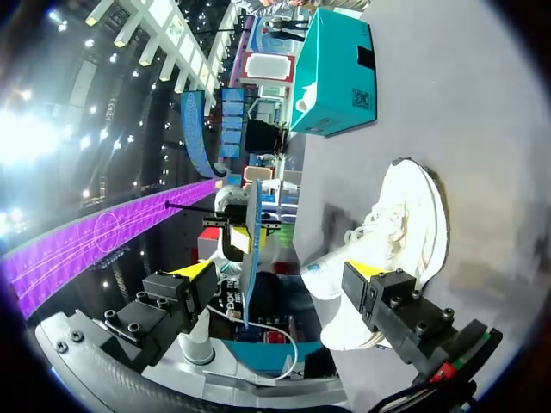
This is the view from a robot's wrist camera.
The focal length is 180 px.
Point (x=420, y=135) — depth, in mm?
200 mm.

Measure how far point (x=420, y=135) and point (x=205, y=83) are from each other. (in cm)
My estimate is 850.6 cm.

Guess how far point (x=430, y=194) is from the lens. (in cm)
Maybe 15.2 cm.

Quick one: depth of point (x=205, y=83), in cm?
Estimated at 628.5 cm.

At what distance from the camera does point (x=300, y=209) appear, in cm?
100.3 cm.

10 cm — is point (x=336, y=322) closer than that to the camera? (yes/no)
No.

